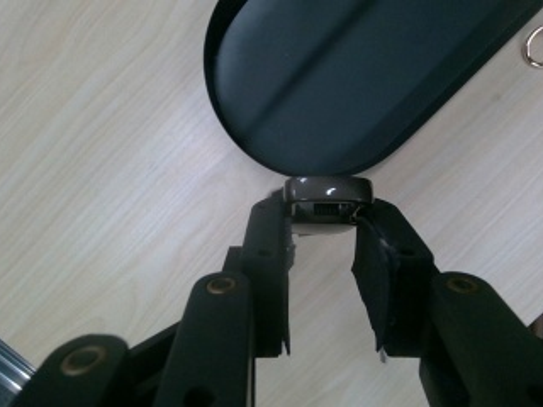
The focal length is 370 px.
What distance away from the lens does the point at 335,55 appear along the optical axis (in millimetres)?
262

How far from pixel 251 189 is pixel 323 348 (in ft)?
0.463

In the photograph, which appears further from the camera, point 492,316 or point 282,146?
point 282,146

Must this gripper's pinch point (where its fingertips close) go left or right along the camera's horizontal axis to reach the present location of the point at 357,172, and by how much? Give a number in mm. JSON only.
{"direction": "right", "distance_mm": 49}

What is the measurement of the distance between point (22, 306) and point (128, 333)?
0.087 metres

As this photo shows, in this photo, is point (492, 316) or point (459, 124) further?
point (459, 124)

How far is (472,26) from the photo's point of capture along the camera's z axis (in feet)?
0.834

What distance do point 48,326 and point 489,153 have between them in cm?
37.1

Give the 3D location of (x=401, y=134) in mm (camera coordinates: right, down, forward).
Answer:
(96, -51, 266)

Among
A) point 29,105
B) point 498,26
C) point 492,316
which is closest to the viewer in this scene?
point 492,316

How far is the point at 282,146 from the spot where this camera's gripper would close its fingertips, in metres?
0.167

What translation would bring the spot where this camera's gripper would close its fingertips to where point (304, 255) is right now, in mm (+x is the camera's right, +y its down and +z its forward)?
(12, 33, 172)

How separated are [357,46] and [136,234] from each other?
0.216m

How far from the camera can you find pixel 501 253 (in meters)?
0.277

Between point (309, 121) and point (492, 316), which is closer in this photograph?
point (492, 316)

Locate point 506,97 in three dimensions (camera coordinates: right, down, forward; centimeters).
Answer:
(17.3, -7.8, 26.1)

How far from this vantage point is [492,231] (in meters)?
0.275

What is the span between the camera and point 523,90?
0.853 feet

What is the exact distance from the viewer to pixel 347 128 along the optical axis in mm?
269

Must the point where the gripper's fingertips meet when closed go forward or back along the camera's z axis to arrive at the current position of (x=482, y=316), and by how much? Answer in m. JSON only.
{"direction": "back", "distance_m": 0.052}

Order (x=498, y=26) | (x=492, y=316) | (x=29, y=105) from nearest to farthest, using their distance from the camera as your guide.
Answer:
(x=492, y=316), (x=498, y=26), (x=29, y=105)

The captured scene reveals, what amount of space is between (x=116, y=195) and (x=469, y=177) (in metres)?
0.268

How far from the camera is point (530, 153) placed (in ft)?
0.871

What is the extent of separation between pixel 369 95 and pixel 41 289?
29.5 centimetres

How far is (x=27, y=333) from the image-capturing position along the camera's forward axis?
1.000ft

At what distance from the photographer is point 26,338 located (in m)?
0.306

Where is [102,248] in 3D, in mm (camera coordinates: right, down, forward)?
(-131, 35, 292)
